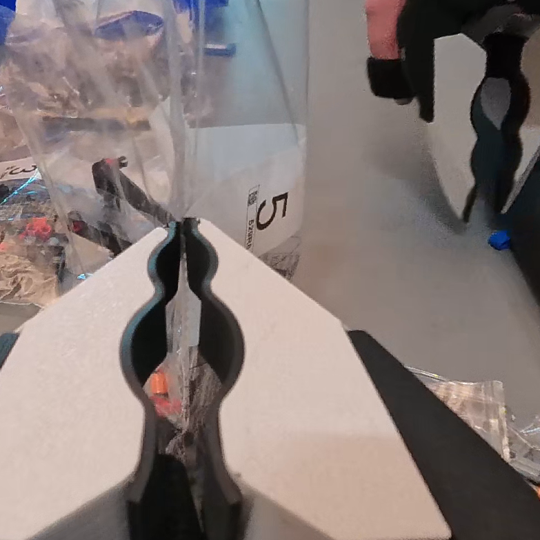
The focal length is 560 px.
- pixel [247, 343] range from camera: 93 mm
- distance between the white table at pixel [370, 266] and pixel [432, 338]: 59 mm
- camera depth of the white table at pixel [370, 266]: 333 mm
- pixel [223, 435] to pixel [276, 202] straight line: 127 mm
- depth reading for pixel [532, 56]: 297 mm
